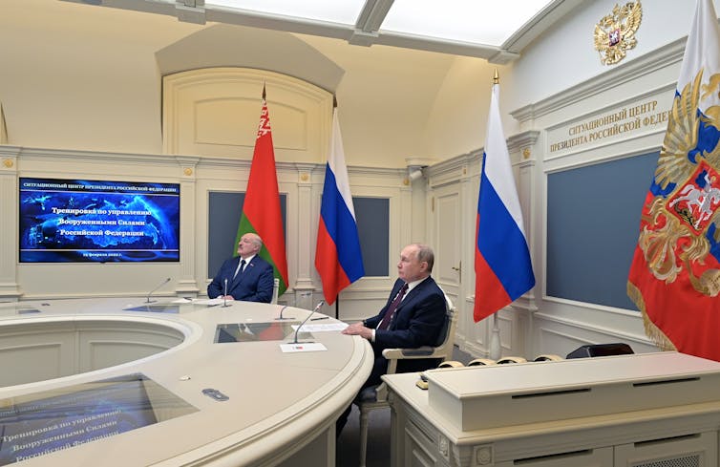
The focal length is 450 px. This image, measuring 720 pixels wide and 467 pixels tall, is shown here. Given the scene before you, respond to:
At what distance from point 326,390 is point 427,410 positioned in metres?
0.33

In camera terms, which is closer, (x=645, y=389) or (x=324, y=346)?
(x=645, y=389)

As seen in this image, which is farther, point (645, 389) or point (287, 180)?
point (287, 180)

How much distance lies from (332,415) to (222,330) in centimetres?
118

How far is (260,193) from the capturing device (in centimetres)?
493

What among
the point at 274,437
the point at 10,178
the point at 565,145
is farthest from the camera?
the point at 10,178

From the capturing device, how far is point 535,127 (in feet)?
12.5

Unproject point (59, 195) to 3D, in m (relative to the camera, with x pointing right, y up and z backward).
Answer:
(-3.04, 0.39, -4.54)

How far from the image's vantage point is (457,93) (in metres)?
5.09

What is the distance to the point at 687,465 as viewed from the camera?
1504mm

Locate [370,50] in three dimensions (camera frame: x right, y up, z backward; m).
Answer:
(0.11, 2.06, -5.03)

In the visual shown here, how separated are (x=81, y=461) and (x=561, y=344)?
336cm

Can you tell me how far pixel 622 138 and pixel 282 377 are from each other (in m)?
2.70

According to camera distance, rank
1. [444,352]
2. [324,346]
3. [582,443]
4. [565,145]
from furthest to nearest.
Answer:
[565,145] > [444,352] > [324,346] > [582,443]

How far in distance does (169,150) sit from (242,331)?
3.31 meters

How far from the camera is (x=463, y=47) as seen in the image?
387 cm

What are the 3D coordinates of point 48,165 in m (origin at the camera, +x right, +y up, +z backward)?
(-3.14, 0.68, -4.51)

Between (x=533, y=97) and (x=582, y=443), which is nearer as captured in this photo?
(x=582, y=443)

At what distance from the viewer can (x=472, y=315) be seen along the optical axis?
470 cm

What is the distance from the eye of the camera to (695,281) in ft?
6.79

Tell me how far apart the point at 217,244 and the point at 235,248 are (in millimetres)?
335

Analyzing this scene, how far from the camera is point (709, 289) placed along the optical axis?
2.02 meters

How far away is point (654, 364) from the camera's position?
167 centimetres
